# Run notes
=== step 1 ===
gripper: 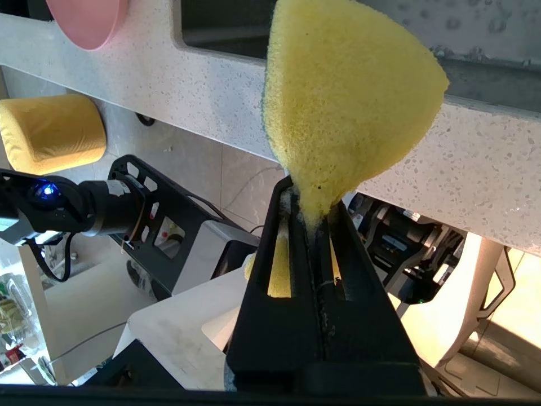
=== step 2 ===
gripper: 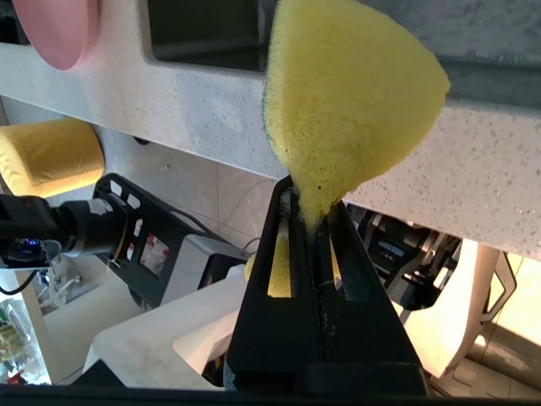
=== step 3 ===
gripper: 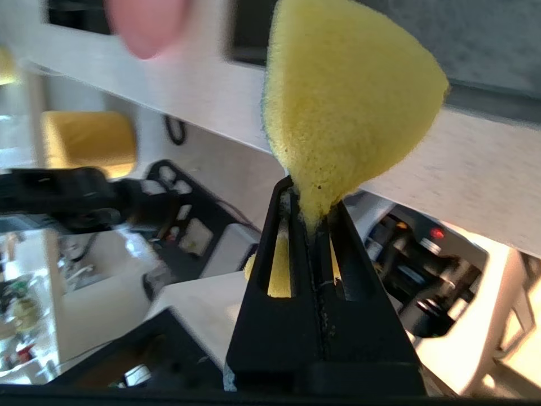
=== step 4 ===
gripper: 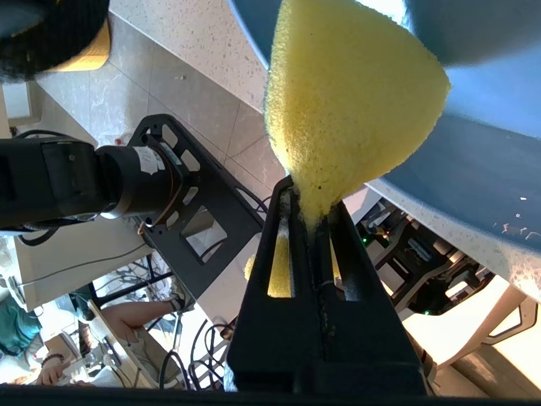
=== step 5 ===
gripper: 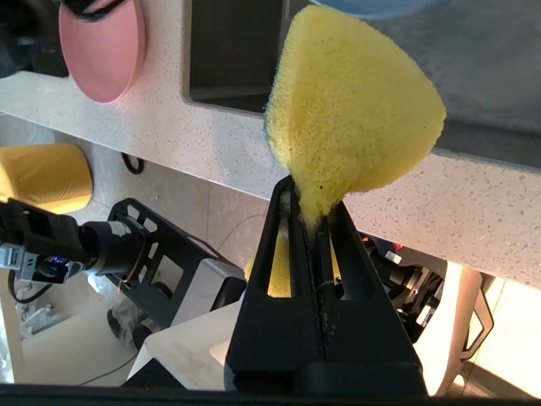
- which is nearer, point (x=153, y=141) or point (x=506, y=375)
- point (x=153, y=141)
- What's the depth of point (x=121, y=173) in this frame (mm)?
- approx. 2105mm
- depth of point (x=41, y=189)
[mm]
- approx. 2027mm
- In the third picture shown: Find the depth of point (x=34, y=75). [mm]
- approx. 1028mm
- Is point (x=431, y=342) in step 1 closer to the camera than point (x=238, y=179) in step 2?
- yes
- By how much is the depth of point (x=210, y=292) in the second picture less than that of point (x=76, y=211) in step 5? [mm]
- 2040mm
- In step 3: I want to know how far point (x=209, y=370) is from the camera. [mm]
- approx. 272mm
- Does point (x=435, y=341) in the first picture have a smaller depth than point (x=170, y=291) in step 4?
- yes
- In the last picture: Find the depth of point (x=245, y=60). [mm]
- approx. 578mm
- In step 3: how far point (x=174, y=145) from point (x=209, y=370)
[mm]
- approx. 1937mm
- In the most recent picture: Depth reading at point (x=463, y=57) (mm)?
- approx. 482mm
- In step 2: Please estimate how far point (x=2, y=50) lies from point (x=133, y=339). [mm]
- approx. 667mm
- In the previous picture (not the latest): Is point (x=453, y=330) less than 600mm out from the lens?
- no
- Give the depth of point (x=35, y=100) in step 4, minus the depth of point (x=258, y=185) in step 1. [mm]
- 1319mm
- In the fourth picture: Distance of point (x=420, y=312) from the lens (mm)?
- approx. 1024mm
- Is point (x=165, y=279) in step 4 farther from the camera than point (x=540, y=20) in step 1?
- yes
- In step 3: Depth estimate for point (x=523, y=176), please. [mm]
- approx. 293mm
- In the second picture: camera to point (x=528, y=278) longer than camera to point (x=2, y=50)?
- yes
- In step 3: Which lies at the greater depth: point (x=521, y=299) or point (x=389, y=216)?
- point (x=389, y=216)
